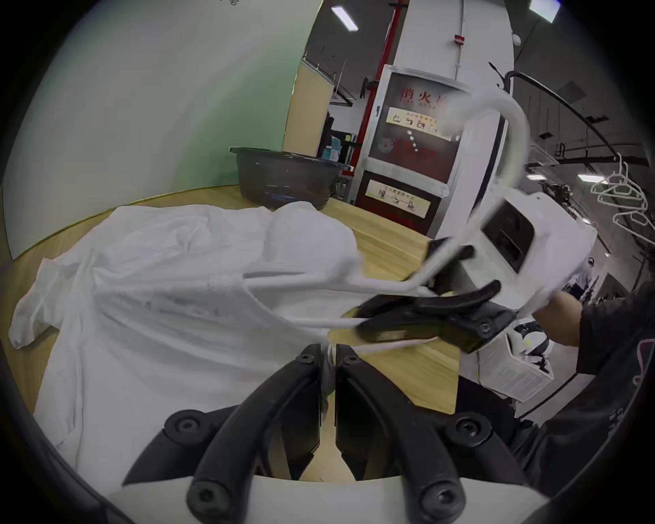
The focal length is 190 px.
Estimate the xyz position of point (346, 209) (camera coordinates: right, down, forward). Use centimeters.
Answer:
(6.6, -18.7, 66.6)

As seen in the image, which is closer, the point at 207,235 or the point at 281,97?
the point at 207,235

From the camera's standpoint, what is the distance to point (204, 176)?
539 millimetres

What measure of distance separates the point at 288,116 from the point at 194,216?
74.8 centimetres

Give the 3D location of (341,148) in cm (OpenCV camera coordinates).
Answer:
(14.9, -124.8, 188.7)

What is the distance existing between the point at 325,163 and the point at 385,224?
0.952 feet

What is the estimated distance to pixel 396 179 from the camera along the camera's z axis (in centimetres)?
117.3

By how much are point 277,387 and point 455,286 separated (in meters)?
0.128

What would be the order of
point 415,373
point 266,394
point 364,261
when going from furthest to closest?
point 364,261 > point 415,373 > point 266,394

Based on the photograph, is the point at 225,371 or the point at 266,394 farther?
the point at 225,371

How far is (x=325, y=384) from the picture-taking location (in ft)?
0.301

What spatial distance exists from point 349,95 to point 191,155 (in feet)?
22.007

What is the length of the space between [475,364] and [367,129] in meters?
1.893

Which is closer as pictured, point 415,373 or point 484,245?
point 484,245

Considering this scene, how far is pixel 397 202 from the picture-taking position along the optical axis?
1.230 meters

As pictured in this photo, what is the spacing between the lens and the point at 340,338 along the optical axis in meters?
0.191

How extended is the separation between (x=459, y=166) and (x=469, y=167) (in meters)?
0.225

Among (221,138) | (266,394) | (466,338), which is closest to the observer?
(266,394)

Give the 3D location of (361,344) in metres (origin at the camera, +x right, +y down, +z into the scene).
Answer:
(0.035, 0.085, 0.191)

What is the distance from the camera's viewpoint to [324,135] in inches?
51.10

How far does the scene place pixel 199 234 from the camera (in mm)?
258

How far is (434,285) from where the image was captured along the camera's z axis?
0.126 meters

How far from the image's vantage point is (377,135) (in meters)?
1.109
